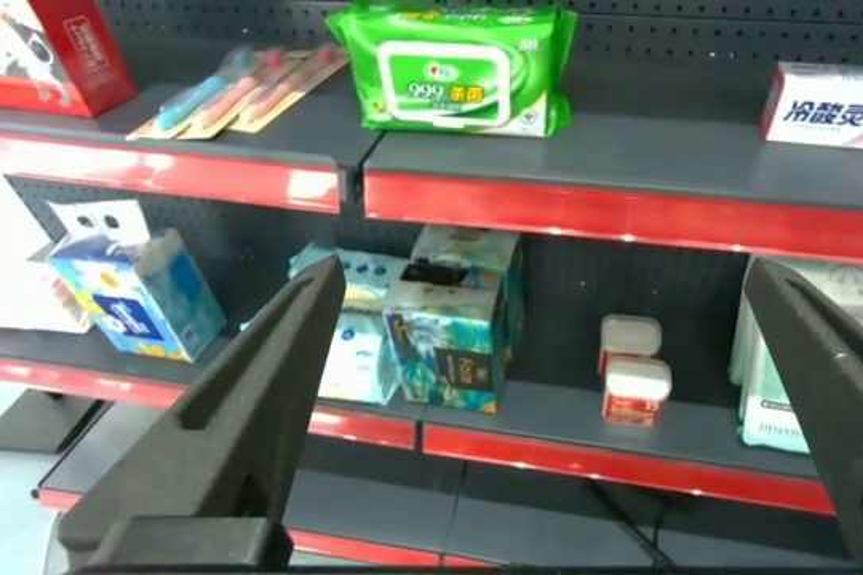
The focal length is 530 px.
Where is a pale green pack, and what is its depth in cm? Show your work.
Pixel: (457, 66)
Edge pixels: (352, 66), (562, 72)
Span in the image = sqrt((562 - 352)**2 + (72 - 66)**2) = 210 px
Actual span ~ 18.9 cm
Distance = focal length * actual span / span in the image = 530 * 18.9 / 210 = 47.7 cm
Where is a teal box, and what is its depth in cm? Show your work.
Pixel: (138, 286)
Edge pixels: (105, 237), (198, 357)
Span in the image = sqrt((198 - 105)**2 + (357 - 237)**2) = 152 px
Actual span ~ 23.0 cm
Distance = focal length * actual span / span in the image = 530 * 23.0 / 152 = 80.2 cm
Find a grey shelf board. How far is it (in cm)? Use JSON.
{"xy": [660, 138], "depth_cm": 48.2}
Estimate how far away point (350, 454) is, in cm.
118.0
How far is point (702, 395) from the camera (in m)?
0.754
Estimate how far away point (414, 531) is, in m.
1.057
